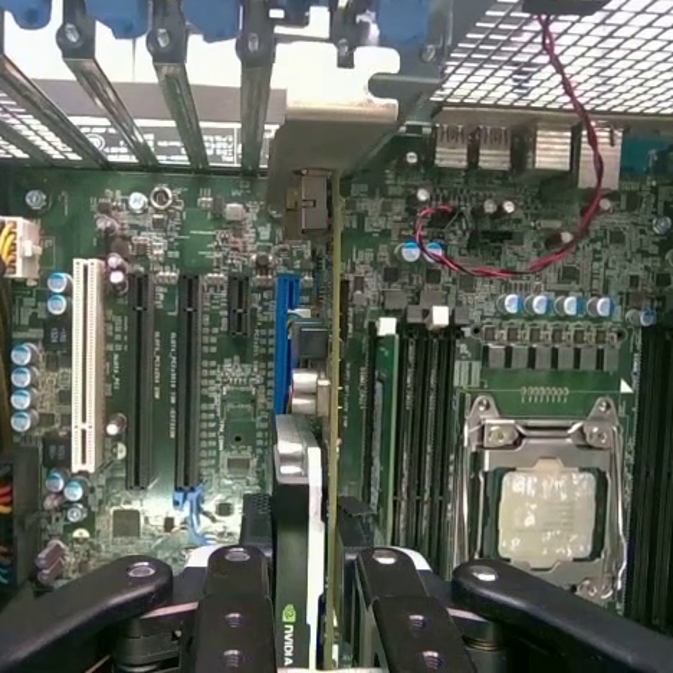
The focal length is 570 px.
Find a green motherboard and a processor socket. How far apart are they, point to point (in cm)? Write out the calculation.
Green motherboard: at (225, 458), depth ≈ 24.3 cm
Processor socket: at (547, 508), depth ≈ 24.6 cm
Difference in the image plane ≈ 14.2 cm
Depth difference = 24.6 − 24.3 = 0.3 cm
Total distance = √(difference in the image plane² + depth difference²) = √(14.2² + 0.3²) = 14.2 cm
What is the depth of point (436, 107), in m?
0.206
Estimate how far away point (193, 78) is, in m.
0.142
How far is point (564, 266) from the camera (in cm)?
24.7
